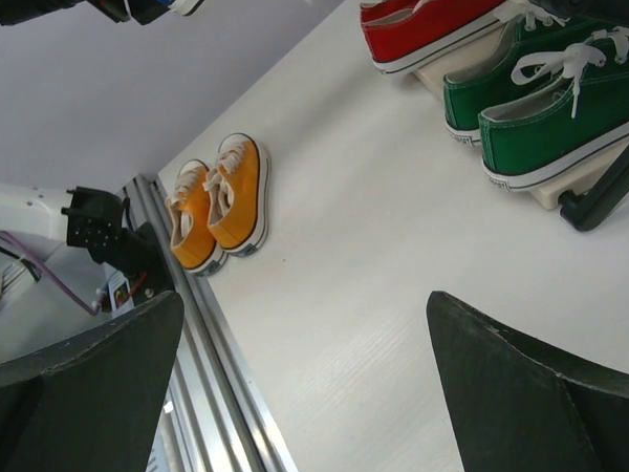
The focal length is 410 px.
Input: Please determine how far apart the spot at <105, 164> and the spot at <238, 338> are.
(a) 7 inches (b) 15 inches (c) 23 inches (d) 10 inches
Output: c
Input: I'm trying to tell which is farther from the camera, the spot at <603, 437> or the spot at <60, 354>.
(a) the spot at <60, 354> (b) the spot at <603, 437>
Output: a
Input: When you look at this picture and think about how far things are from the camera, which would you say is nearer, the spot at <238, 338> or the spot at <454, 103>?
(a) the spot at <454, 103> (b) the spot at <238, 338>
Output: a
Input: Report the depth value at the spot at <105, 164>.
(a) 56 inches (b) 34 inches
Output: b
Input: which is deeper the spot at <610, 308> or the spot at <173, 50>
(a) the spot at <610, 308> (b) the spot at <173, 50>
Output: b
